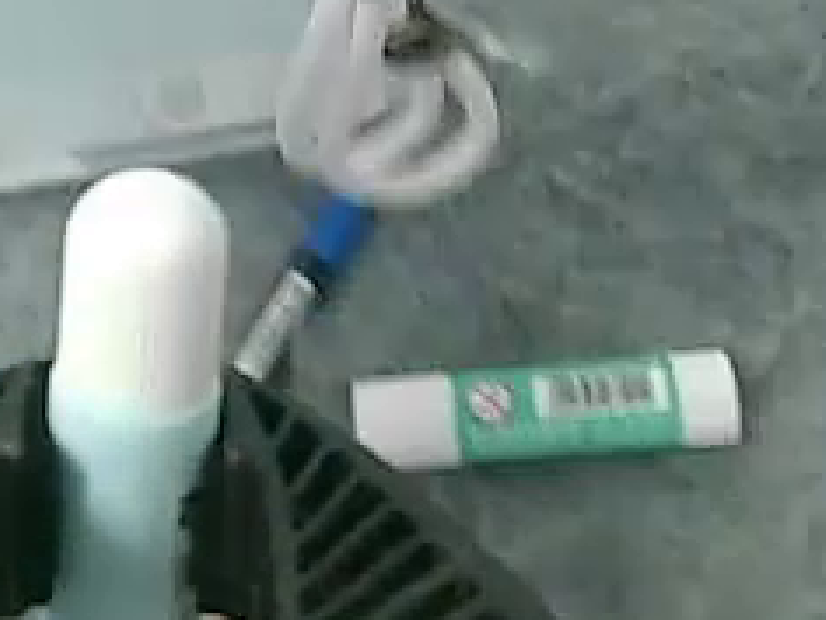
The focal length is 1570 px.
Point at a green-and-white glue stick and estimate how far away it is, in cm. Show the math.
Pixel: (663, 401)
Edges: (543, 366), (551, 456)
Size in the image = √((551 - 543)² + (456 - 366)²) = 90 px
Physical size ≈ 1.9 cm
Distance from the camera = focal length · physical size / size in the image = 1570 · 1.9 / 90 = 33.1 cm
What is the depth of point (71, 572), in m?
0.13
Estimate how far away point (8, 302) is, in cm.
38.0
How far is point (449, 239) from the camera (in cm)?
38.4
